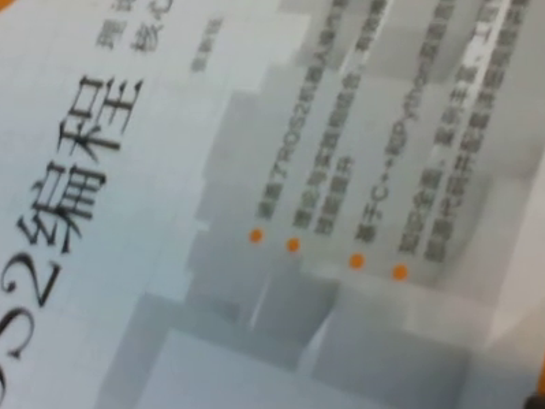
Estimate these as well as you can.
Input: How far is the spot at pixel column 425, row 111 from where the picture was taken? I need it in cm.
Output: About 15.2 centimetres from the camera.
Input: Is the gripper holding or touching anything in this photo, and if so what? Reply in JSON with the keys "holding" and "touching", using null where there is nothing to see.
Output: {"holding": null, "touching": null}
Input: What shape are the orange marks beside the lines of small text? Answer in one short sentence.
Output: They are small round dots.
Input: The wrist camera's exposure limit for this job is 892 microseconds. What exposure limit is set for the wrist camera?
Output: 892 microseconds
Input: Camera-to-cover near column 160, row 205 range? I need it in cm.
Output: Estimated at 16.8 centimetres.
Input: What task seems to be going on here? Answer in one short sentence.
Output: The camera seems to be looking closely at a printed page or book cover, though no handling of it can be seen.
Input: How much distance separates the camera from the spot at pixel column 343, row 157? I need it in cm.
Output: Around 15.5 centimetres.
